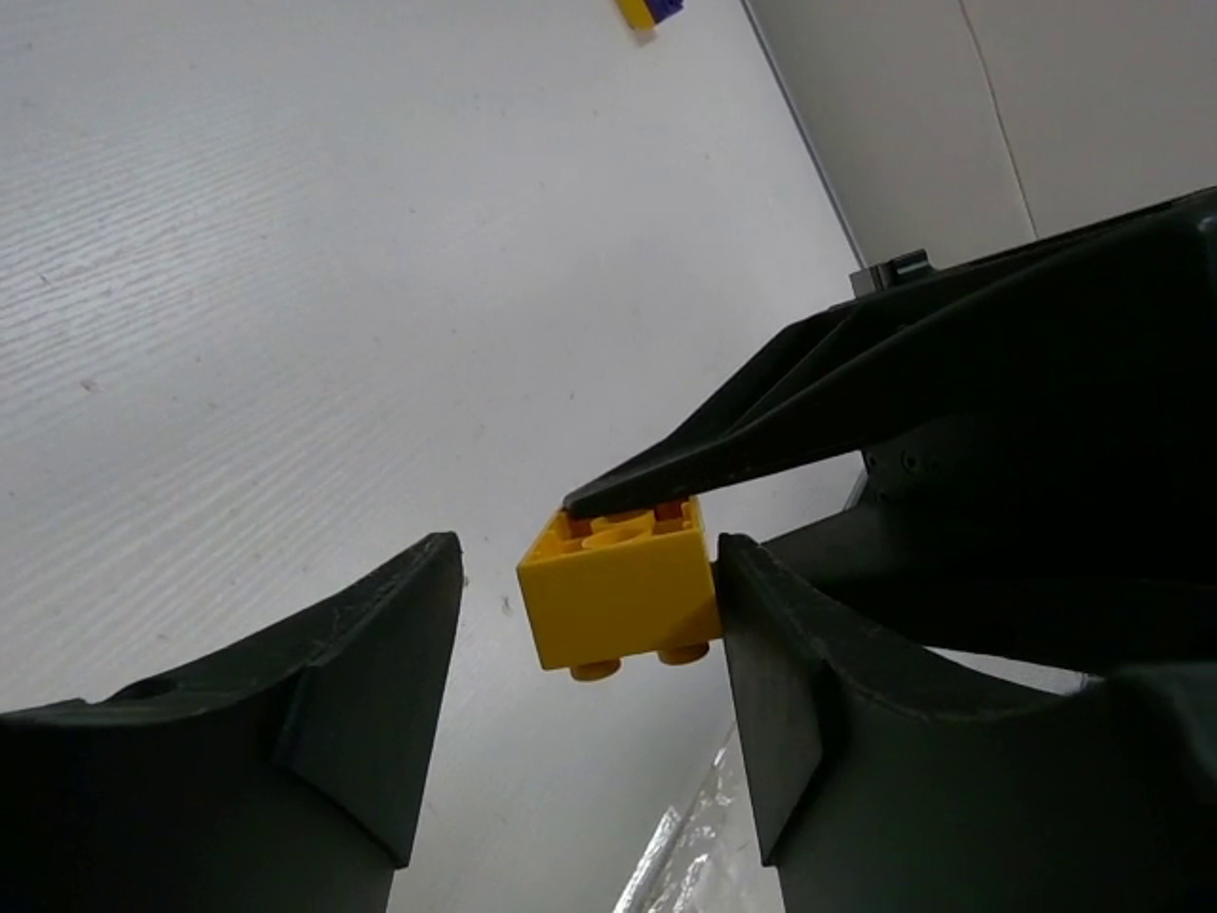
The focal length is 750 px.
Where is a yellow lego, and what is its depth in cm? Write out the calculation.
Location: (615, 588)
Endpoints: (525, 605), (710, 570)
Apparent size = √((710 - 525)² + (605 - 570)²) = 188 px
True size ≈ 3.1 cm
Distance from the camera = focal length · true size / apparent size = 750 · 3.1 / 188 = 12.4 cm
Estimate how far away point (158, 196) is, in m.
0.290
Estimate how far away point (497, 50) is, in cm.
43.6
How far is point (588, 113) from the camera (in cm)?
48.7
